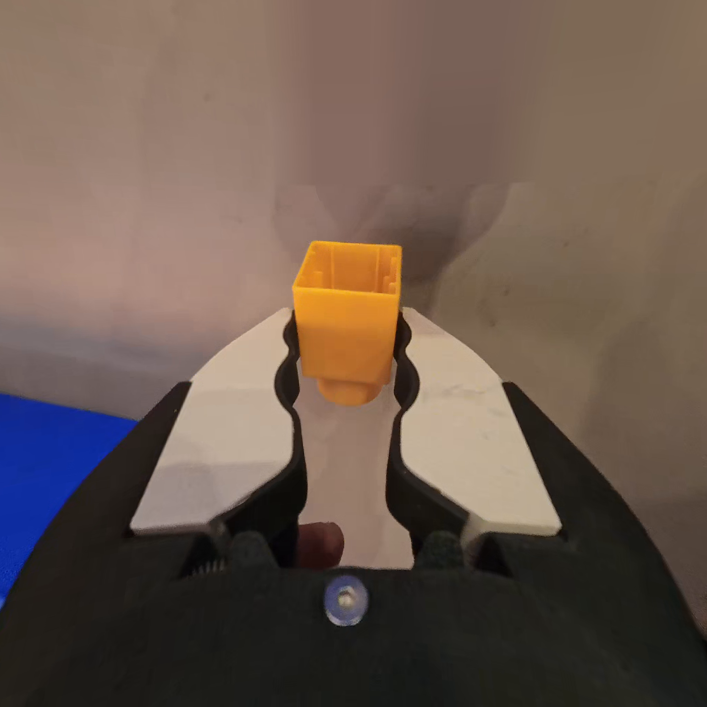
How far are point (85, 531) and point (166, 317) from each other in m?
0.13

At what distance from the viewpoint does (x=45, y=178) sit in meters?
0.15

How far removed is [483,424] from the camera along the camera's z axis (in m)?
0.08

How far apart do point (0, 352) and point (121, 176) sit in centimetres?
11.7

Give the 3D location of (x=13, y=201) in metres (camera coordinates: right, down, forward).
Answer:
(-0.150, -0.067, 0.159)

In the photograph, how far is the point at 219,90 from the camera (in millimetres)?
140

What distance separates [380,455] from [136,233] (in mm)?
161

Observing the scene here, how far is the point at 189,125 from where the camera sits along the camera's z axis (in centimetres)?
14.5

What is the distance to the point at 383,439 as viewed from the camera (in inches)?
7.84

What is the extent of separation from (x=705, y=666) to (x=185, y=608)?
67mm

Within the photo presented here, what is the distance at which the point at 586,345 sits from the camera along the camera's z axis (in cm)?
17.4

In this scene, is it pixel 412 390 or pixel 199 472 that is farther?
pixel 412 390

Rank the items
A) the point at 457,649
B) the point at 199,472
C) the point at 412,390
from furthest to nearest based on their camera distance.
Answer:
the point at 412,390 → the point at 199,472 → the point at 457,649

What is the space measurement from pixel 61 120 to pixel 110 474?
0.16m

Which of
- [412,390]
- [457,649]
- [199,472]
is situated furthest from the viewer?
[412,390]

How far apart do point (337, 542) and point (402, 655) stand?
10.7cm

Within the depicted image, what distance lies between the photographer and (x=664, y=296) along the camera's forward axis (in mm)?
164

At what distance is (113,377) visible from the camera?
0.626 ft

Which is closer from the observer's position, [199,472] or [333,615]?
[333,615]

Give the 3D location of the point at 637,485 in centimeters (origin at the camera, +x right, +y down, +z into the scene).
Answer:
(15.3, 7.1, 20.3)

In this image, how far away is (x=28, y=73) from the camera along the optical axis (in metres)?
0.14

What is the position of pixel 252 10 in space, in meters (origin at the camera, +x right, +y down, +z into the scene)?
(-0.037, -0.125, 0.130)
